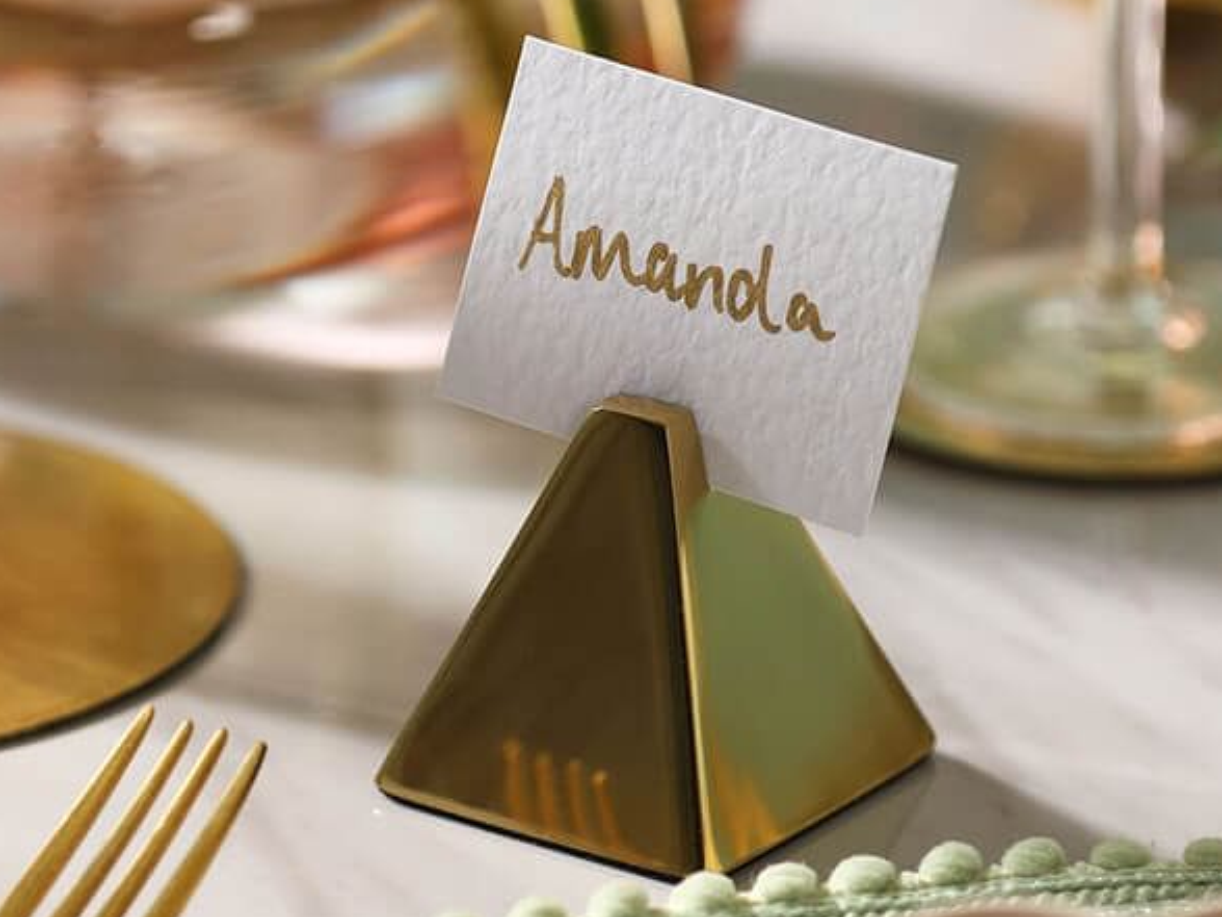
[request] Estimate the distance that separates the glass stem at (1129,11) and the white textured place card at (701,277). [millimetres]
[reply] about 162 millimetres
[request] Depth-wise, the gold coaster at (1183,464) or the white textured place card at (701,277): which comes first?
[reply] the white textured place card
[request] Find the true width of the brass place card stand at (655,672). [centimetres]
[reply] about 5.6 centimetres
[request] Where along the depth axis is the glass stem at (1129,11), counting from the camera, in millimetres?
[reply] about 905 millimetres
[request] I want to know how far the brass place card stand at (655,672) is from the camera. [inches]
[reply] about 30.7 inches
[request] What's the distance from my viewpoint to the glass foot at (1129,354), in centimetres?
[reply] about 92.5 centimetres
